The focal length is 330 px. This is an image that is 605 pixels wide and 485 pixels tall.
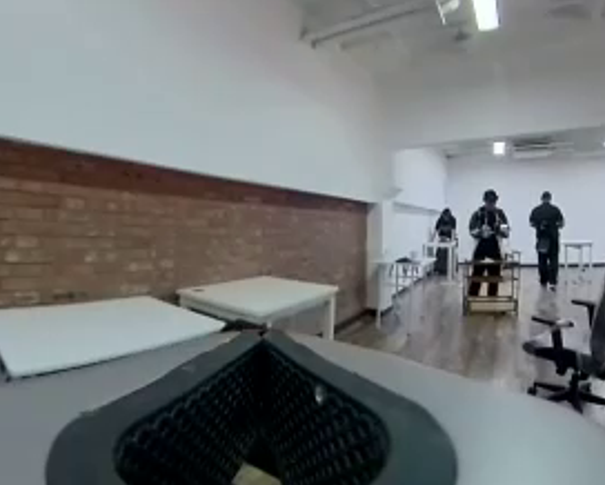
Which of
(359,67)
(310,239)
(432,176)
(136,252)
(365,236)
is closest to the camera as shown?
(136,252)

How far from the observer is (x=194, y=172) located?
5.728 feet

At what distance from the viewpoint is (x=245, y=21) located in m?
1.928

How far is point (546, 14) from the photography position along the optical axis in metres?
2.810

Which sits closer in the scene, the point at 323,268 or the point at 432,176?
the point at 323,268

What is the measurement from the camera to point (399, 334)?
3.548 m

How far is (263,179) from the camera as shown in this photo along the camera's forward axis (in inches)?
86.56

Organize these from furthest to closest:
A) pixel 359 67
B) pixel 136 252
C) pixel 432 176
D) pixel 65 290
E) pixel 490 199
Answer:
pixel 432 176
pixel 490 199
pixel 359 67
pixel 136 252
pixel 65 290

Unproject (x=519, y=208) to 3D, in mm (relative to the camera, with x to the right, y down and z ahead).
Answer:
(4121, -515, 5921)

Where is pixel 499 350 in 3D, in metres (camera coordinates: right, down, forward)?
(1.804, 1.035, 2.949)

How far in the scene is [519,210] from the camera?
19.429 ft

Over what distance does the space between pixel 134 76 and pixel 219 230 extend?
1.060m

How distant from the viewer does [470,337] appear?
3.372 m

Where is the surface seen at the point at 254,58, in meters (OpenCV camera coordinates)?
(-0.309, -1.241, 2.039)

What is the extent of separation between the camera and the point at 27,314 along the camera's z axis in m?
1.070

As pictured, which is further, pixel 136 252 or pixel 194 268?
pixel 194 268

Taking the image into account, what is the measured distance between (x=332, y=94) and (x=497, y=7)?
163.6cm

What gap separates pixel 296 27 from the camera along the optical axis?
2.463 m

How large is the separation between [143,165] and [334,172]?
190.4 centimetres

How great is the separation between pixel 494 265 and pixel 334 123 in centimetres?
311.9

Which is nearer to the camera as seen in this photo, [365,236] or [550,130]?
[550,130]

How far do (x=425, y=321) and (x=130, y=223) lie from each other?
3.513 meters

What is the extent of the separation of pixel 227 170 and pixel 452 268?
5656 millimetres
